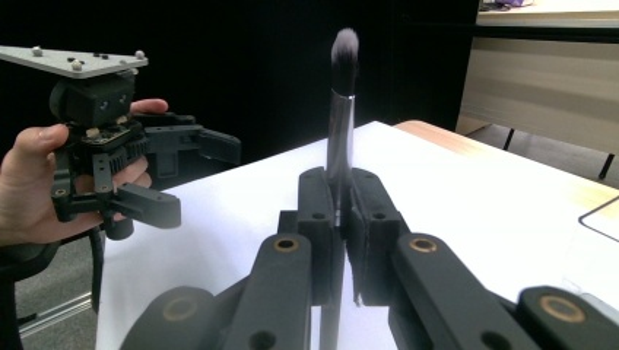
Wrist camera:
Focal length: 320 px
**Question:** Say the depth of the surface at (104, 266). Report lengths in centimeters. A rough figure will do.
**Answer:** 36 cm

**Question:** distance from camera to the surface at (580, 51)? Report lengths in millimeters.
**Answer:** 1179 mm

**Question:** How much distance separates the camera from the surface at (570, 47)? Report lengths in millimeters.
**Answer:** 1200 mm

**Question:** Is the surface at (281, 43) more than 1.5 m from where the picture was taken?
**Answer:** No

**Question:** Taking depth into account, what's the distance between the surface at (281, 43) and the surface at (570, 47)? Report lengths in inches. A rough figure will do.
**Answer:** 44 in

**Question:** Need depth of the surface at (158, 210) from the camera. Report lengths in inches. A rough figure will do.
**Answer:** 8 in

